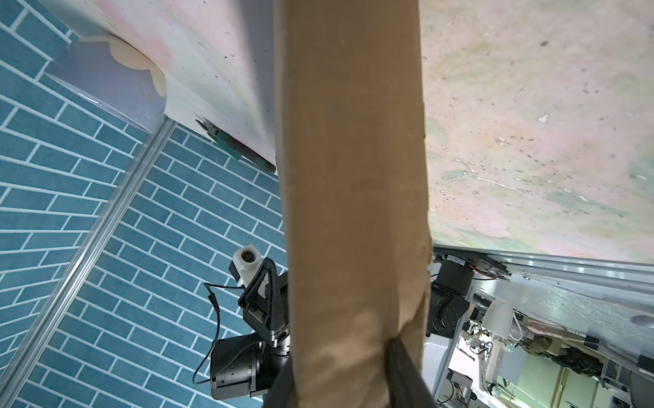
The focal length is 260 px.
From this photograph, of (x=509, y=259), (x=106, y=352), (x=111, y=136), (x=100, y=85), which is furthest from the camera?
(x=106, y=352)

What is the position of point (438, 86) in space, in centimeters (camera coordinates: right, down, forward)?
(6.5, -6.3, 14.9)

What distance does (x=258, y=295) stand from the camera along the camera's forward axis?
1.112 ft

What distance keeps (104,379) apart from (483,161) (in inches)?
38.69

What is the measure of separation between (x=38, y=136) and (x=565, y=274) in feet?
2.810

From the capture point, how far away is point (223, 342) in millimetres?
386

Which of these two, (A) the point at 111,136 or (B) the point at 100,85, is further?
(A) the point at 111,136

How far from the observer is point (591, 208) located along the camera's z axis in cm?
17.5

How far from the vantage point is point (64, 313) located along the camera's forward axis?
0.724 m

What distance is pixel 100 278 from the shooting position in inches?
29.30

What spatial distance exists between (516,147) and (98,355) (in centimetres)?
99.4

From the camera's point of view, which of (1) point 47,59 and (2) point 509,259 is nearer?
(2) point 509,259

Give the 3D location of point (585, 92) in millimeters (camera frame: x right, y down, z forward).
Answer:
(113, -46, 108)

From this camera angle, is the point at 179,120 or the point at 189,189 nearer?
the point at 179,120

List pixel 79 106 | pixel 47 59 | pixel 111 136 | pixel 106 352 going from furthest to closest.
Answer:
pixel 106 352 > pixel 111 136 > pixel 79 106 > pixel 47 59

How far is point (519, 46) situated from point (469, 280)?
0.476 meters

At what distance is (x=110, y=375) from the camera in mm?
723

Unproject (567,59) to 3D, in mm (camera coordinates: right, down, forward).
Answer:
(97, -55, 100)

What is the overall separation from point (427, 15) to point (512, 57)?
41mm

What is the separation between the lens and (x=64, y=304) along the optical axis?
2.369ft

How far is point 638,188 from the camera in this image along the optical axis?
139 mm

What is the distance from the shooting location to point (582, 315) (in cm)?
46.6

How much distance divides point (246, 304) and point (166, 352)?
574 mm
